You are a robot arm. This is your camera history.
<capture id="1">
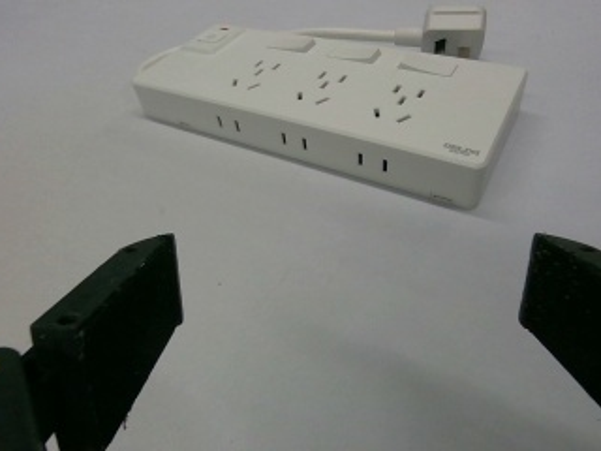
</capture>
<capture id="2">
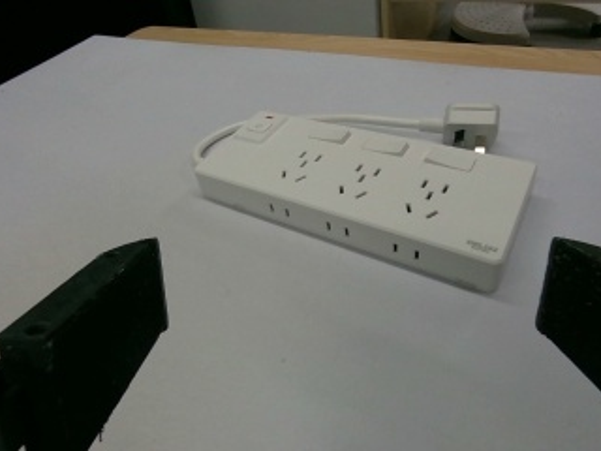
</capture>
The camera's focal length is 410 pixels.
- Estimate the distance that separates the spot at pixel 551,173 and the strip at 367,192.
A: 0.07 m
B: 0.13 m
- B: 0.13 m
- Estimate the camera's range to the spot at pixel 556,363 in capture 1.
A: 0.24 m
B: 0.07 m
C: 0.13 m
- C: 0.13 m
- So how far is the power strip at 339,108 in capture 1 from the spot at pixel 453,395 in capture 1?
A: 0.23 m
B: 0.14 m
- B: 0.14 m
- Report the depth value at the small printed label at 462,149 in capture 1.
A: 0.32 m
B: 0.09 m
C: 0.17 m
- C: 0.17 m
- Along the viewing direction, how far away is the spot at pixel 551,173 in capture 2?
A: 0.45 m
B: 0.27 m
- B: 0.27 m
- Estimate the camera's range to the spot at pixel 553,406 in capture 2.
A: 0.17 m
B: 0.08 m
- A: 0.17 m
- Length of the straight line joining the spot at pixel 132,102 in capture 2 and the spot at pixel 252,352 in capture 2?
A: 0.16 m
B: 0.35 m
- B: 0.35 m
